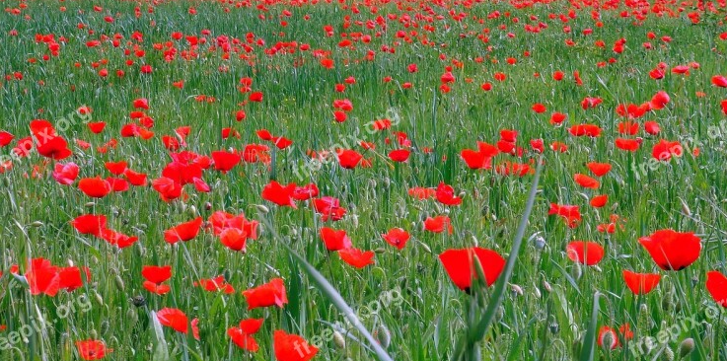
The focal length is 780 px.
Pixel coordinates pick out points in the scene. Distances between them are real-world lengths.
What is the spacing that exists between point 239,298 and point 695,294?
97 centimetres

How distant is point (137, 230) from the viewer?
195cm

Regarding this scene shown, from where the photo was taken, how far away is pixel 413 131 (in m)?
2.96

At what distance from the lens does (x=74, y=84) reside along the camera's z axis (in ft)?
16.2

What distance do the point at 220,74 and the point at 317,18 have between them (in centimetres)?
367

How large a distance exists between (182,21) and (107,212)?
6.07 metres

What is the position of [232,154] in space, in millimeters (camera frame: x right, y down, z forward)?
(-351, -70, 2101)

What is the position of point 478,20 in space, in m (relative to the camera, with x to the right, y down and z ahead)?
(1.31, -1.81, 8.83)

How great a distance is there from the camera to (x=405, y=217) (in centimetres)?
219

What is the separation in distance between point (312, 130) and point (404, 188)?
737 mm

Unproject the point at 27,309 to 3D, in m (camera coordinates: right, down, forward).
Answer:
(-0.58, 0.22, 1.36)

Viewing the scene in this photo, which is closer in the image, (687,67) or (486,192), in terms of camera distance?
(486,192)

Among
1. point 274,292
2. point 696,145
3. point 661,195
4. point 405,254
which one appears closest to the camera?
point 274,292

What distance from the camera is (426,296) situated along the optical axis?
1600mm

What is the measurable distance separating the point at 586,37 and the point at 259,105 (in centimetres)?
414

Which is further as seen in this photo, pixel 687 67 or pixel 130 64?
pixel 130 64

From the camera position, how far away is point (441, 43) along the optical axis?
6.86 m

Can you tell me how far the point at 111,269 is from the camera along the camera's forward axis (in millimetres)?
1719

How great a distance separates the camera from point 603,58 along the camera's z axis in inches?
237

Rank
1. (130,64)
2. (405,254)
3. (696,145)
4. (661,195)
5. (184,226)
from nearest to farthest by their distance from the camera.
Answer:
(184,226), (405,254), (661,195), (696,145), (130,64)

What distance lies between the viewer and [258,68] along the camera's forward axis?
5.39 meters

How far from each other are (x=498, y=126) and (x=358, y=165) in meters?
0.88

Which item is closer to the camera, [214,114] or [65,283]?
[65,283]
